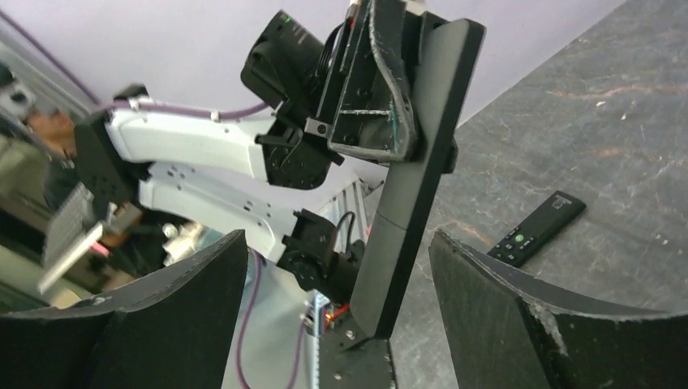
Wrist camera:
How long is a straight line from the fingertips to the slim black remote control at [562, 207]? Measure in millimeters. 330mm.
